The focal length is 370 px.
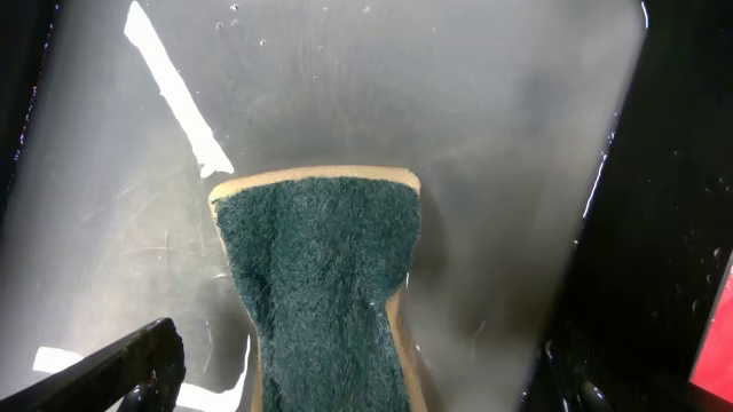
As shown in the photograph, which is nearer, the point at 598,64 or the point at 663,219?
the point at 663,219

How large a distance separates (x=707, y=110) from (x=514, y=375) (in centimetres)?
9.3

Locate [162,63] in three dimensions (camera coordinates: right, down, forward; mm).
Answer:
(-61, -43, 110)

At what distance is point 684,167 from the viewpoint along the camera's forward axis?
0.310ft

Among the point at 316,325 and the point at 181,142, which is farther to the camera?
the point at 181,142

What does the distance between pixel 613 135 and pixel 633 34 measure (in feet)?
0.106

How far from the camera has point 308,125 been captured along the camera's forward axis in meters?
0.113

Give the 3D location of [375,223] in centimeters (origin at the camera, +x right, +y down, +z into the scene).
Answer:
(0.2, 0.4, 8.9)

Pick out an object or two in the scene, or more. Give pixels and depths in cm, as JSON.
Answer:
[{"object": "green sponge", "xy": [315, 286], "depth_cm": 8.9}]

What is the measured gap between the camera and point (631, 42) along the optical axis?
0.382 feet

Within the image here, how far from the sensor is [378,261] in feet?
0.297

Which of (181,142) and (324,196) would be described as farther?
(181,142)

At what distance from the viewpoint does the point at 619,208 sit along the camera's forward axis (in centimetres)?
10.9

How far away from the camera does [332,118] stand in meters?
0.114

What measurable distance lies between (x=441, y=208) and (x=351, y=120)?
1.55 inches

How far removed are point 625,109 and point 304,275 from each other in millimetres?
110

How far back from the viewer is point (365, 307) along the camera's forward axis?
0.301ft

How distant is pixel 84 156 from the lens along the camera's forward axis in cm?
11.0
